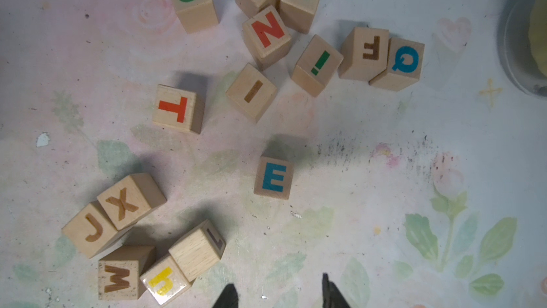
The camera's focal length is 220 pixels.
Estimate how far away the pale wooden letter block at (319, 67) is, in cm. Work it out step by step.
True size ≈ 2.9 cm
Opposite edges: (301, 56), (332, 76)
Size in the image = sqrt((332 - 301)^2 + (76 - 56)^2) = 37 px
Depth = focal length * true size / size in the image = 220 * 2.9 / 37 = 17.2 cm
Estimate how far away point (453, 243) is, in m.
0.225
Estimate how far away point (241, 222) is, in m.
0.206
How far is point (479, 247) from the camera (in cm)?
22.7
